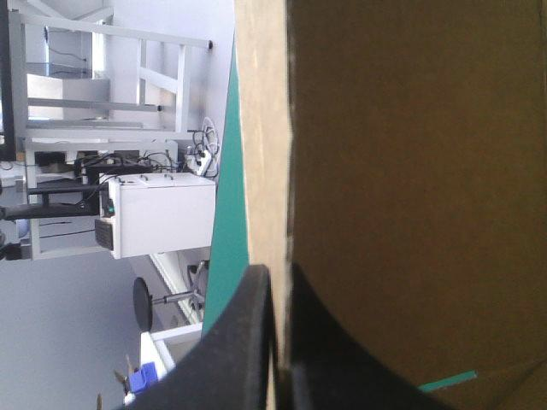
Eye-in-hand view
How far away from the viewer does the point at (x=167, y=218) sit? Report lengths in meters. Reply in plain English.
The point at (x=167, y=218) sits about 3.312 m away.
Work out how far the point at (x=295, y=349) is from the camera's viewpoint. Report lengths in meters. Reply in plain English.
0.076 m, roughly.
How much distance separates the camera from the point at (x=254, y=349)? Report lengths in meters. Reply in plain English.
The depth is 0.076 m.
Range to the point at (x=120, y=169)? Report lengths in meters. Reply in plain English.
Looks like 3.588 m.
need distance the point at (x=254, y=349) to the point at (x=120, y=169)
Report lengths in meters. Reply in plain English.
Looks like 3.734 m.
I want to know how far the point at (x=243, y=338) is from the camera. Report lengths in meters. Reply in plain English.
It's roughly 0.079 m from the lens.
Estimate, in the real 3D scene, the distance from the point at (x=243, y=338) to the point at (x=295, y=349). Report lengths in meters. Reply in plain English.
0.010 m or so.
